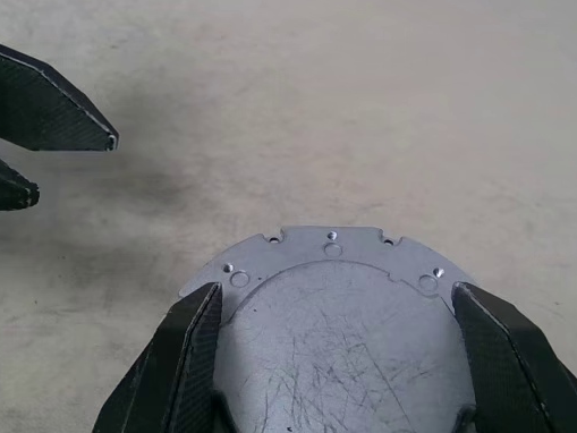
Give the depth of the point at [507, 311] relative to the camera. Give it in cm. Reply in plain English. The point at [507, 311] is at a depth of 9.2 centimeters.
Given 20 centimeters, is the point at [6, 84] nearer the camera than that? Yes
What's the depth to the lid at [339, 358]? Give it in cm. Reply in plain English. Relative to the camera, the lid at [339, 358] sits at a depth of 9.3 centimeters.
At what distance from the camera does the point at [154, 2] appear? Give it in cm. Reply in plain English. The z-distance from the camera to the point at [154, 2] is 27.6 centimeters.
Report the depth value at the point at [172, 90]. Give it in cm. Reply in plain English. Seen from the camera, the point at [172, 90] lies at a depth of 21.4 centimeters.
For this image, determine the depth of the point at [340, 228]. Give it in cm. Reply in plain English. Relative to the camera, the point at [340, 228] sits at a depth of 12.3 centimeters.
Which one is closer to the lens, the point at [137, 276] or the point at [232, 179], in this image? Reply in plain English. Depth-wise, of the point at [137, 276] and the point at [232, 179], the nearer is the point at [137, 276].
